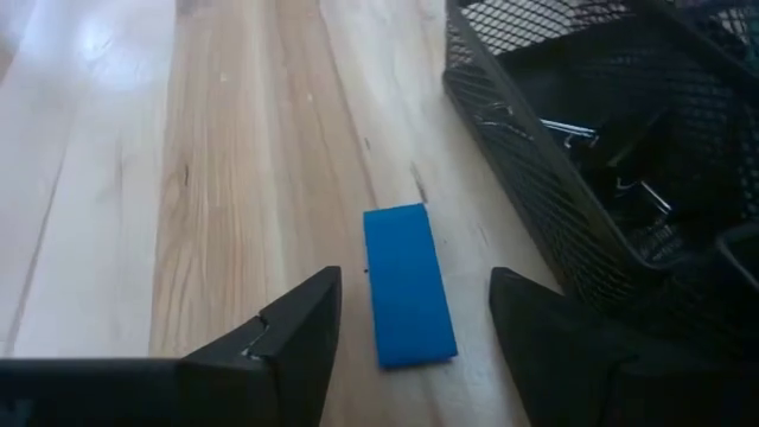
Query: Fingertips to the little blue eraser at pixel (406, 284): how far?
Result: 0.3 centimetres
